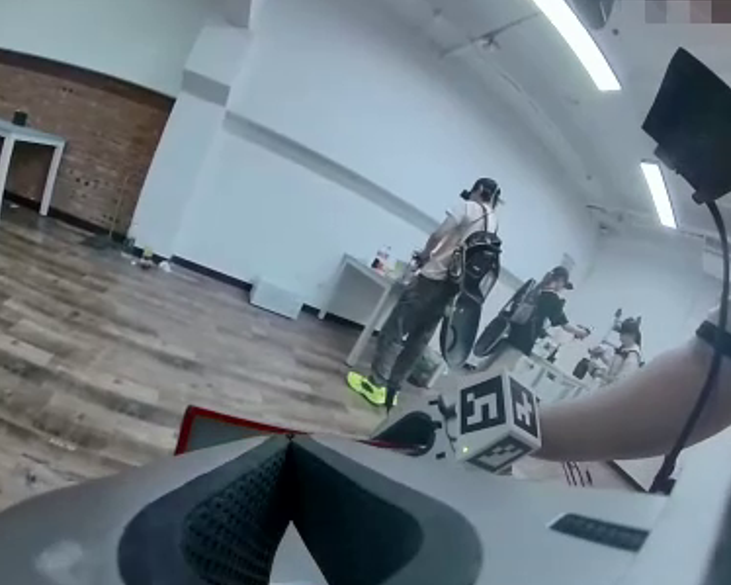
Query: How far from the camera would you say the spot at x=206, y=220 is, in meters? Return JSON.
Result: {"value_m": 2.36}
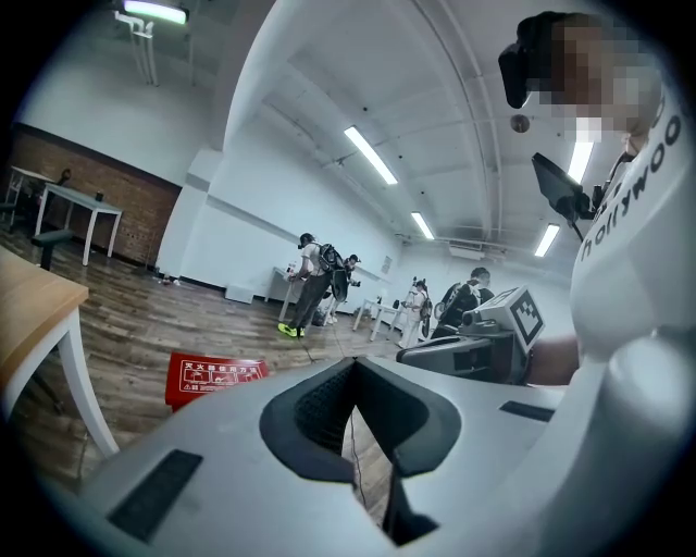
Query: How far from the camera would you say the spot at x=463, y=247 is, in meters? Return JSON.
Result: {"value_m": 3.84}
